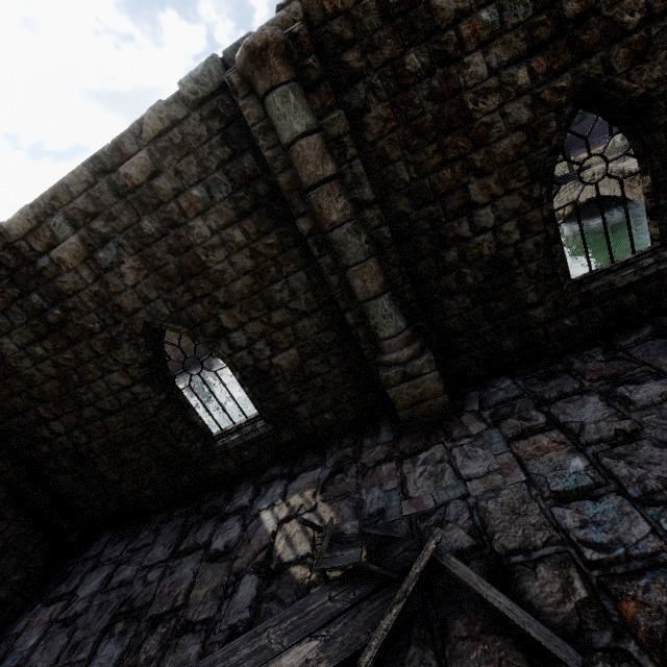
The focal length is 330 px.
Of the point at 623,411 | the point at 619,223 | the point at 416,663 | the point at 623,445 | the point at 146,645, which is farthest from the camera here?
the point at 619,223

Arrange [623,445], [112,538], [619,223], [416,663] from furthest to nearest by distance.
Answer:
1. [619,223]
2. [112,538]
3. [623,445]
4. [416,663]

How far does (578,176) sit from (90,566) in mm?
12637

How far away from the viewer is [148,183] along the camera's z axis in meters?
5.63

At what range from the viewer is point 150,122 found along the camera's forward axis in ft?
17.2

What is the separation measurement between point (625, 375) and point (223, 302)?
6.91m

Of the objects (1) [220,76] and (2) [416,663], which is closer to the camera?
(2) [416,663]

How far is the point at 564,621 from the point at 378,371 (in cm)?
408

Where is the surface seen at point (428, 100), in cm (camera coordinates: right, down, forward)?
(145, -354, 507)

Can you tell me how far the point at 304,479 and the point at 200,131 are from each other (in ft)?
21.4

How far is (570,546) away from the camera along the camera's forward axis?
11.9 feet

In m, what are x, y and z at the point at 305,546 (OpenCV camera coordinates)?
(-0.44, 3.41, 5.34)

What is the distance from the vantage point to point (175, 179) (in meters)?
5.60

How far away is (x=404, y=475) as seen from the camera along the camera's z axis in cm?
557

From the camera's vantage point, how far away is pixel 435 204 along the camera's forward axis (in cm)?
559

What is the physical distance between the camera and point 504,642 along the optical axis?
10.6ft

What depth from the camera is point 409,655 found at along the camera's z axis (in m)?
3.50

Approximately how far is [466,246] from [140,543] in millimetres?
9315

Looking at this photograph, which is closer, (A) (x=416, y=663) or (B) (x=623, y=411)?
(A) (x=416, y=663)

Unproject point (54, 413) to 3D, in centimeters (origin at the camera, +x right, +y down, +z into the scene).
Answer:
(-629, 180, 753)

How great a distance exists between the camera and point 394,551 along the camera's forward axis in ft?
14.5

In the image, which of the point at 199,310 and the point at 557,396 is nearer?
the point at 557,396

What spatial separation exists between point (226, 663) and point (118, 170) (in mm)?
7018
